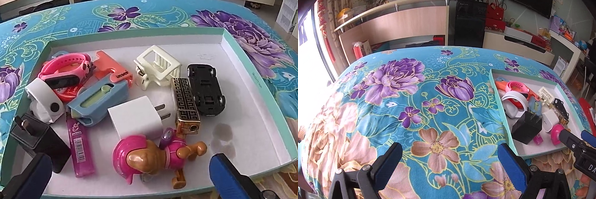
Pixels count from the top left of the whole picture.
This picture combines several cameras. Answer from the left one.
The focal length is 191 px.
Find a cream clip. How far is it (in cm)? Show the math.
Location: (156, 66)
Endpoints: (138, 83), (171, 56)
Apparent size = √((171 − 138)² + (83 − 56)²) = 43 px
Actual size ≈ 5.3 cm
Depth = focal length × actual size / apparent size = 191 × 5.3 / 43 = 23.5 cm
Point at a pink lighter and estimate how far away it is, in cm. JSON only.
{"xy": [80, 145], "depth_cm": 17.9}
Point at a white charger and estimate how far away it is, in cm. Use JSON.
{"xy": [140, 120], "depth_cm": 17.4}
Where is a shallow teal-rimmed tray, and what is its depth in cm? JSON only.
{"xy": [260, 85], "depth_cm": 19.8}
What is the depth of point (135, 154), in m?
0.134
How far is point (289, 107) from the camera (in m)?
0.193
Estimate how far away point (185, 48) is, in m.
0.284
